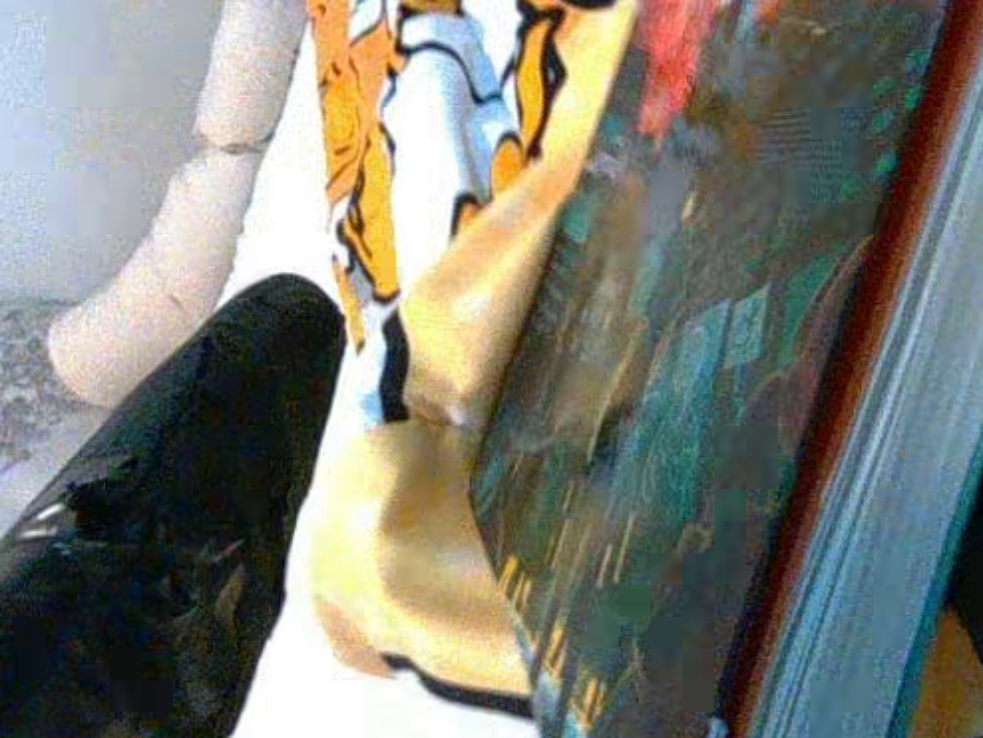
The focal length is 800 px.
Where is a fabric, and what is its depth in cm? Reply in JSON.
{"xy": [114, 623], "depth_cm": 5.6}
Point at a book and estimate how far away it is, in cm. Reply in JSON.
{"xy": [637, 466], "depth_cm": 10.4}
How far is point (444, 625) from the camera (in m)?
0.168
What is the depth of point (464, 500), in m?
0.194
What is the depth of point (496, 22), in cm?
31.8
